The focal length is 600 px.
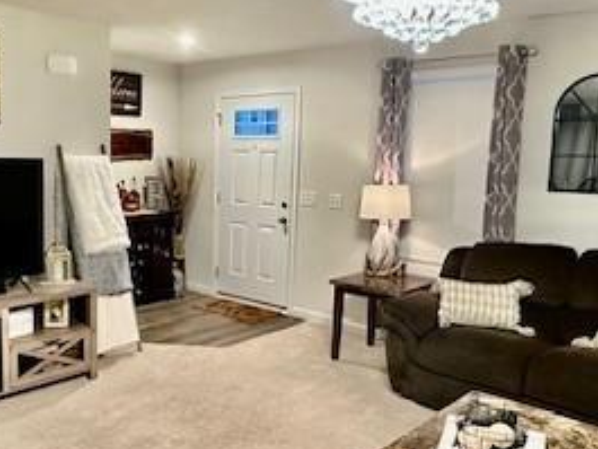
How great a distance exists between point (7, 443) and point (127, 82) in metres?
3.82

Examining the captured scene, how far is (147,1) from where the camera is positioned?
145 inches

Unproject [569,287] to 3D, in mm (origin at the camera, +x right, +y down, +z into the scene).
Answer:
(1558, 379, 3899)

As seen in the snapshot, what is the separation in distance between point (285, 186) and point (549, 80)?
232 cm

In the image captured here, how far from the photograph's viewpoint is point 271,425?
3.29 metres

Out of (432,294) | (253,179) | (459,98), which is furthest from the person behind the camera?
(253,179)

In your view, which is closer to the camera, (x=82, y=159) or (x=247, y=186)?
(x=82, y=159)

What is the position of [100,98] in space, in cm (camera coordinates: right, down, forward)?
(-150, -94, 430)

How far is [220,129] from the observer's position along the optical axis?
609 cm

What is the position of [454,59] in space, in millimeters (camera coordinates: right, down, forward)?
(1092, -1218, 4713)

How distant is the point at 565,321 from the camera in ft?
12.5

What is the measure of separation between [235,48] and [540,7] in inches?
97.0

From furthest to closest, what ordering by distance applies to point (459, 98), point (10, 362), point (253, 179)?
point (253, 179) > point (459, 98) > point (10, 362)

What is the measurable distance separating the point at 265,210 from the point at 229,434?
299 cm

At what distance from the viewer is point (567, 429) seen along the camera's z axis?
97.9 inches

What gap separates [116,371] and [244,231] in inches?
94.3

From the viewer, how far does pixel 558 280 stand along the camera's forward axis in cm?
393

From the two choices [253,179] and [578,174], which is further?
[253,179]

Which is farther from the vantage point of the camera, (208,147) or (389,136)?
(208,147)

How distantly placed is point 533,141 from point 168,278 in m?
3.49

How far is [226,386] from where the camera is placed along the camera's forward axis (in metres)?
3.79

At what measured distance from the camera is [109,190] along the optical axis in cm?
422

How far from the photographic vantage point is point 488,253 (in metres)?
4.12
